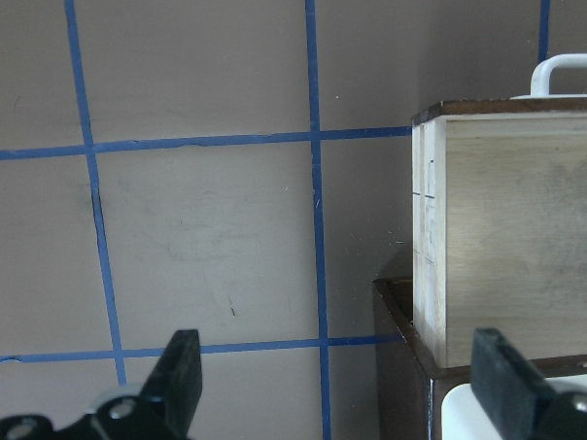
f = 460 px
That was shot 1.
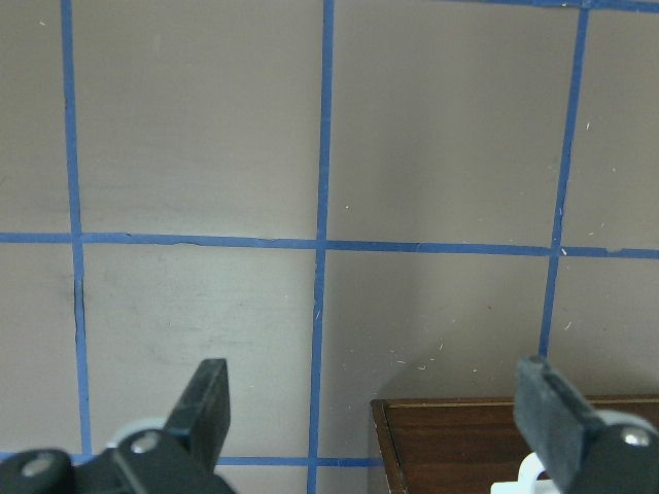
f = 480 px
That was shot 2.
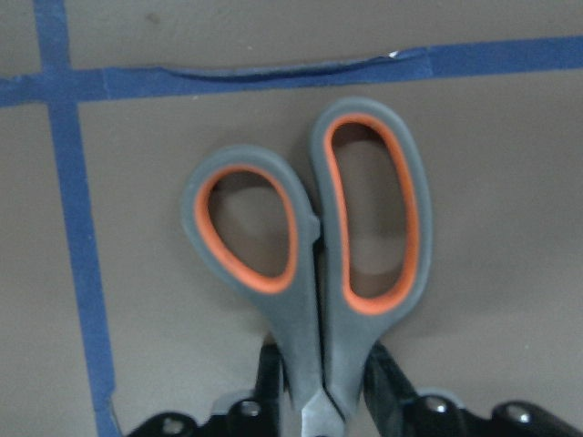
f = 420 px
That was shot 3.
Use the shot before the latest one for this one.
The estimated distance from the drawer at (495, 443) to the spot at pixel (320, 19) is 415 millimeters.
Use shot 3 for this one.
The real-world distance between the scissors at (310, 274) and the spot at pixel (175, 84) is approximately 75 millimeters.
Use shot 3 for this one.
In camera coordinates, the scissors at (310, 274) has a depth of 135 millimeters.
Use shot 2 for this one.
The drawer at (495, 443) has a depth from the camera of 425 millimeters.
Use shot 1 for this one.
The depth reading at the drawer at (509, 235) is 376 millimeters.
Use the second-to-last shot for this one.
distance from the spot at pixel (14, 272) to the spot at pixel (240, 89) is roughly 284 millimeters
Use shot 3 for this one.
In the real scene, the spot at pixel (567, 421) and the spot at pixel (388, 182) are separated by 113 millimeters, point to point.
